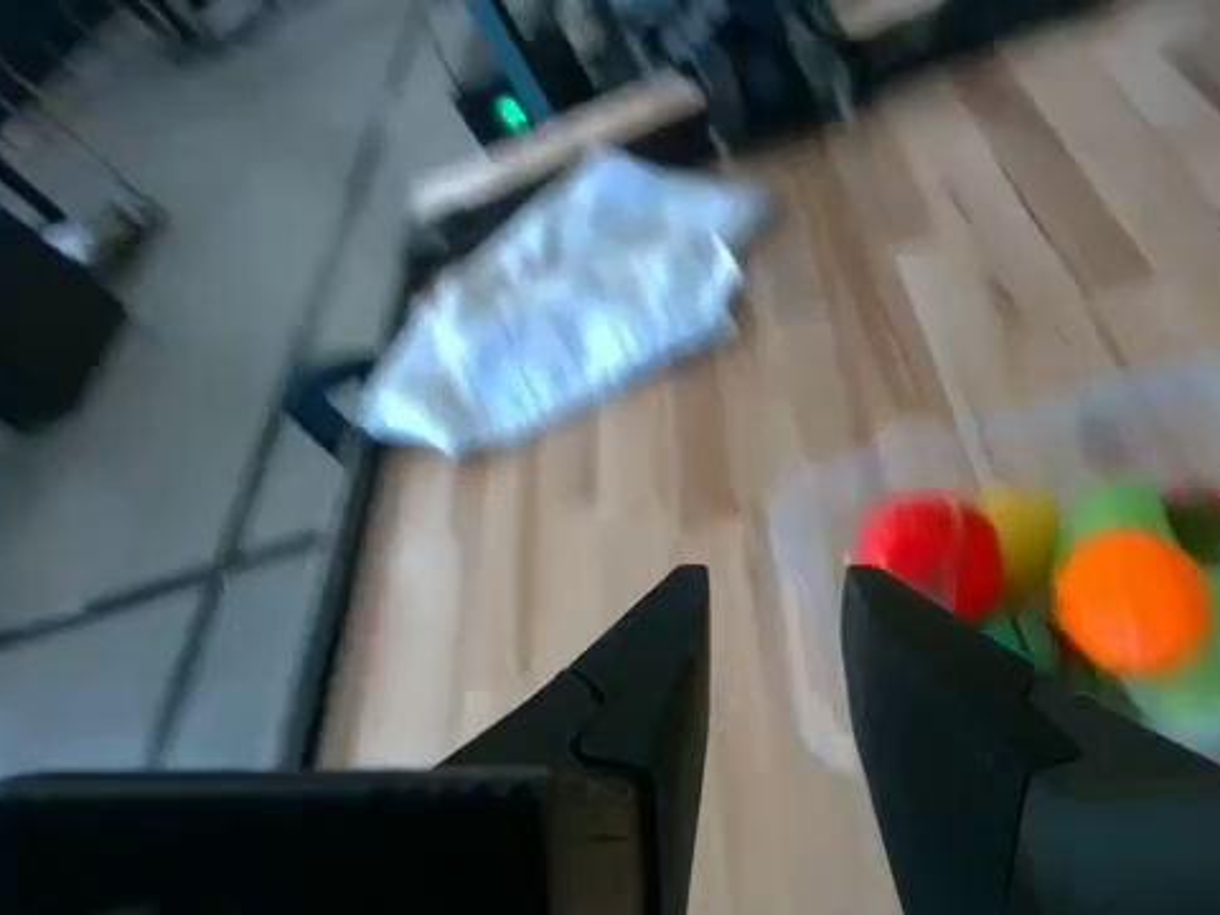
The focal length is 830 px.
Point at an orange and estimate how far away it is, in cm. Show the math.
Location: (1129, 585)
Opposite edges: (1132, 532), (1132, 674)
Size in the image = 674 - 532 = 142 px
Physical size ~ 5.2 cm
Depth = focal length * physical size / size in the image = 830 * 5.2 / 142 = 30.4 cm
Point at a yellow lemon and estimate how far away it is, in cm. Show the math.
Location: (1023, 509)
Opposite edges: (1013, 488), (1044, 582)
Size in the image = sqrt((1044 - 1013)**2 + (582 - 488)**2) = 99 px
Physical size ~ 4.5 cm
Depth = focal length * physical size / size in the image = 830 * 4.5 / 99 = 37.7 cm
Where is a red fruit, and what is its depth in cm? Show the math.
Location: (926, 542)
Opposite edges: (873, 511), (1003, 581)
Size in the image = sqrt((1003 - 873)**2 + (581 - 511)**2) = 148 px
Physical size ~ 6.0 cm
Depth = focal length * physical size / size in the image = 830 * 6.0 / 148 = 33.6 cm
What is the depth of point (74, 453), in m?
2.814
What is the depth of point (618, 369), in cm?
58.2
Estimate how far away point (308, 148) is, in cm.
374.9
